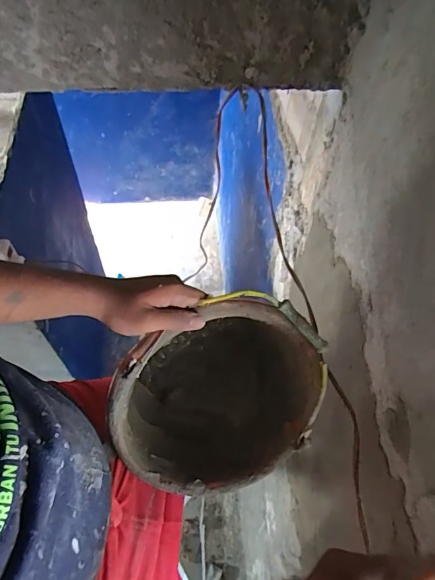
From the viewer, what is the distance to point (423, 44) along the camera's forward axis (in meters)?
0.487

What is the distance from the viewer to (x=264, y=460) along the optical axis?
2.001 feet

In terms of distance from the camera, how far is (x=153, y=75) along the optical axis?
0.706 m

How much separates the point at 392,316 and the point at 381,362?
0.256 feet

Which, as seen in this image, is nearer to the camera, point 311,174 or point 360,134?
point 360,134

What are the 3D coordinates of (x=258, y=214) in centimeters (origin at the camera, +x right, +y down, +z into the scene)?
(15.9, -29.4, 164.1)

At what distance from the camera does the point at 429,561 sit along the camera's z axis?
0.360 m

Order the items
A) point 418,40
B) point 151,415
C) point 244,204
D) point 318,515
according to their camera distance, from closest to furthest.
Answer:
point 418,40 < point 151,415 < point 318,515 < point 244,204

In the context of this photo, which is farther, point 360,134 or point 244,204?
point 244,204

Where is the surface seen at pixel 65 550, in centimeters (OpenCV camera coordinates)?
(-13.7, 23.5, 37.8)

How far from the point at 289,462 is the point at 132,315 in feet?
2.611

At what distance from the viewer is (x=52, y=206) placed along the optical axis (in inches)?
67.29

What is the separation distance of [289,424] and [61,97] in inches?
95.53

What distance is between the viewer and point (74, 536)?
39.0cm

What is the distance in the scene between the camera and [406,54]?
531mm

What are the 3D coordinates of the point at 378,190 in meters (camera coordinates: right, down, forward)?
(0.232, -0.144, 0.604)

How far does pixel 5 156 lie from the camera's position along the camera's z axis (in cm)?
121.2

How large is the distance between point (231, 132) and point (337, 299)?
1543mm

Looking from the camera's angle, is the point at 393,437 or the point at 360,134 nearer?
the point at 393,437

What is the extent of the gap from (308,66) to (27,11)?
440 millimetres

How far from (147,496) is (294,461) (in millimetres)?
601

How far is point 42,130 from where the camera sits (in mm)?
1675

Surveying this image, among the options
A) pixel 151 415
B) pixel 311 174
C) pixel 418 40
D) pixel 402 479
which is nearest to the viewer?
pixel 418 40
